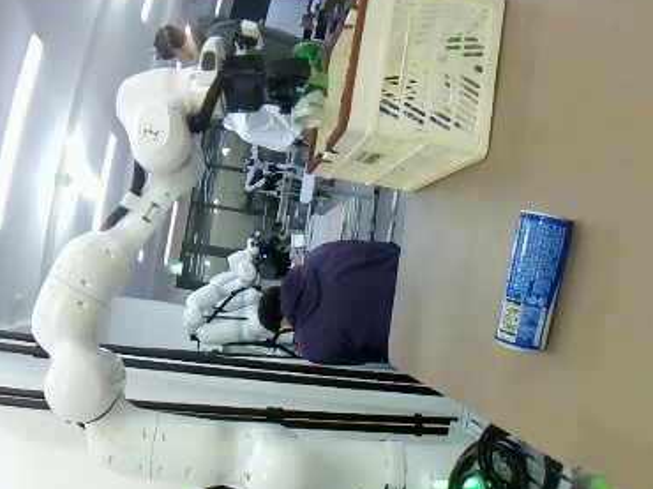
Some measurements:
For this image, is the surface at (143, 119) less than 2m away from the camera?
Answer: Yes.
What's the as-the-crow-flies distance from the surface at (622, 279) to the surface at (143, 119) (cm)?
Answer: 73.3cm.
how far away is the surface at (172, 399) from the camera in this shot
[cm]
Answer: 173.4cm.
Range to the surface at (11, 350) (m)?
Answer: 1.729m.
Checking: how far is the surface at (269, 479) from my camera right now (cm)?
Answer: 92.1cm.
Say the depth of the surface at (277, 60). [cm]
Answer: 97.5cm.
